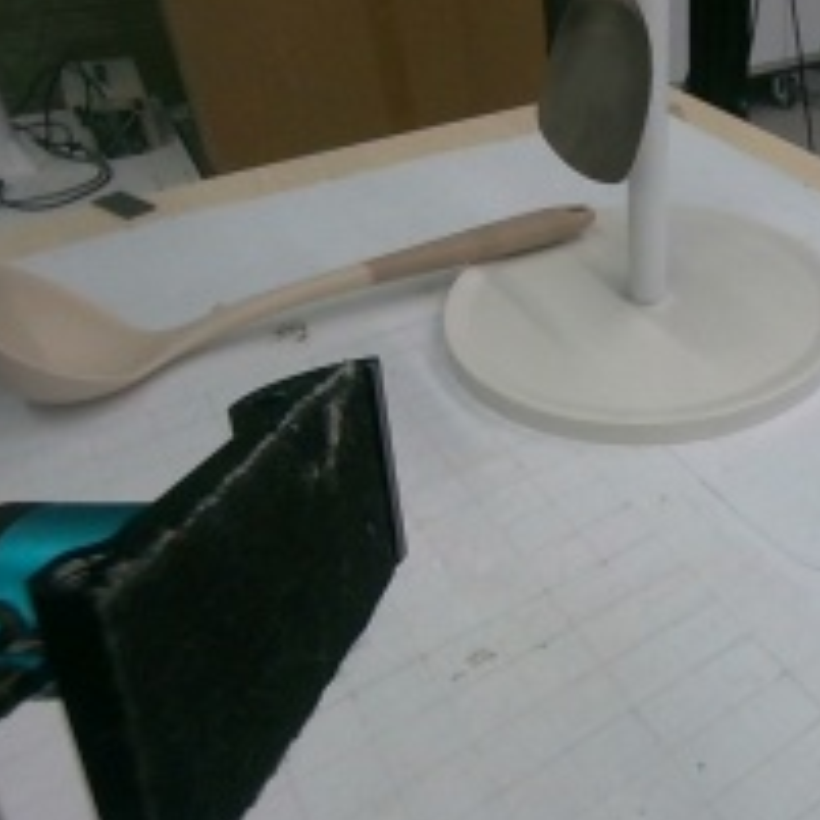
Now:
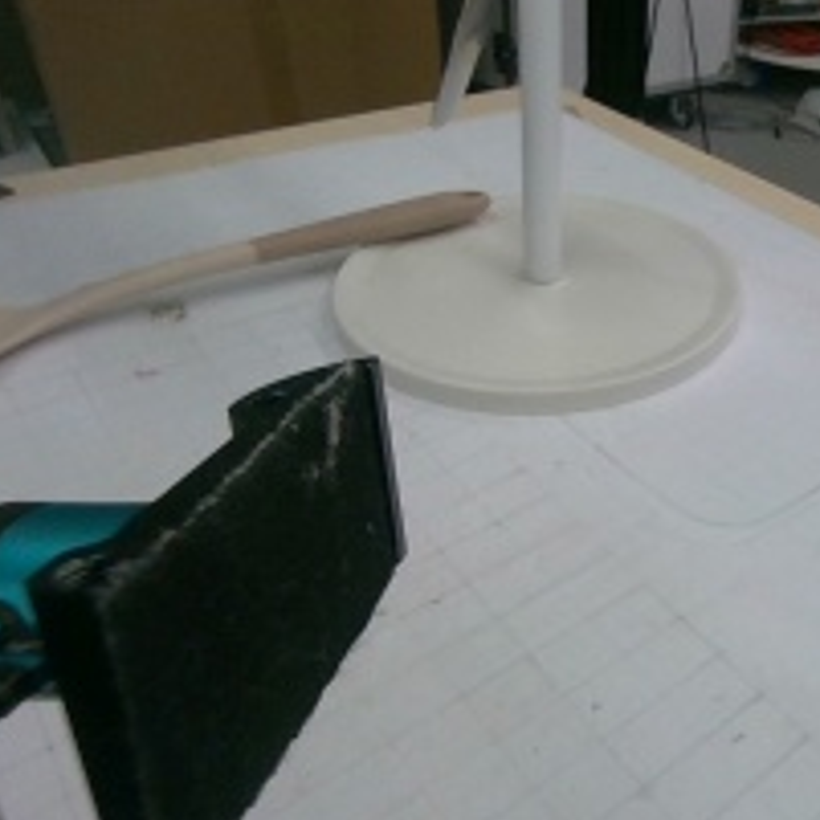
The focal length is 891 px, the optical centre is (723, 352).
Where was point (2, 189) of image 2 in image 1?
[145, 205]
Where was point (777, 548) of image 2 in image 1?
out of view
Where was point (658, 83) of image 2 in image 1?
[761, 63]
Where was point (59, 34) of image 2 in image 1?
[195, 36]
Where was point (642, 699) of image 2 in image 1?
[748, 760]
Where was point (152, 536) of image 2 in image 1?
on the gripper
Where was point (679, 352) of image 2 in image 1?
[785, 380]
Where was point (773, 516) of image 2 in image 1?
out of view
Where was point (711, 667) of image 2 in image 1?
[819, 727]
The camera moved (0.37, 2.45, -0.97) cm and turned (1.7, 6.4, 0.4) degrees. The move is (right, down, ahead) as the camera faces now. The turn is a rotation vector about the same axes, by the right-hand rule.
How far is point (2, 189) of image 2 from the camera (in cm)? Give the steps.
Match in image 1: (145, 205)
Lens distortion: too large to triangulate
Depth ≈ 56.6 cm
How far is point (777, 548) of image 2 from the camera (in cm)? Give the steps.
Match in image 1: out of view, so can't triangulate
Depth ≈ 33.2 cm
